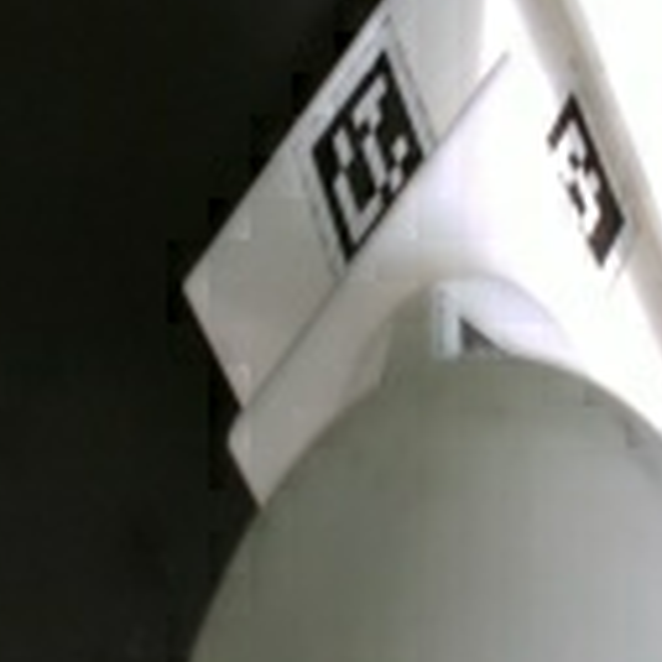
- Camera-to-point (x=179, y=96) range in centimeters? No need to be exact. Tell me briefly.
- The camera is 19 centimetres from point (x=179, y=96).
- Camera-to-point (x=555, y=70) range in centimeters? No need to be exact. Tell me briefly.
- The camera is 17 centimetres from point (x=555, y=70).
- Camera-to-point (x=325, y=174) range in centimeters? No need to be exact. Tell me briefly.
- The camera is 18 centimetres from point (x=325, y=174).
- Camera-to-point (x=96, y=648) range in centimeters? No need to be exact. Tell me briefly.
- The camera is 21 centimetres from point (x=96, y=648).
- Camera-to-point (x=59, y=549) range in centimeters? No need to be exact. Tell me briefly.
- The camera is 21 centimetres from point (x=59, y=549).
- Camera-to-point (x=153, y=2) range in centimeters? No need to be exact. Tell me briefly.
- The camera is 19 centimetres from point (x=153, y=2).
- How far from the camera would you say point (x=659, y=54) is in centimeters? No need to be exact. Tell me briefly.
- About 15 centimetres.
- How far is point (x=59, y=549) from point (x=659, y=54) in centimeters? No need to be exact. Tell me briefly.
- ~15 centimetres
